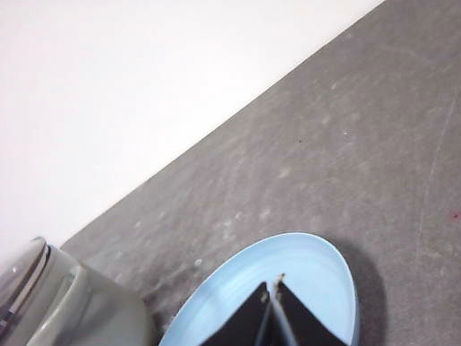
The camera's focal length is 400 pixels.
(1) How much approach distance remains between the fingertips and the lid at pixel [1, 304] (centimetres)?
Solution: 12.7
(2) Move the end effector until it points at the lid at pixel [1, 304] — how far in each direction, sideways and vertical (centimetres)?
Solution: 19.0 left, then 9.0 down
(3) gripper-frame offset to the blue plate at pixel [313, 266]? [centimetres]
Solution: 3.3 right, then 8.2 down, then 16.6 forward
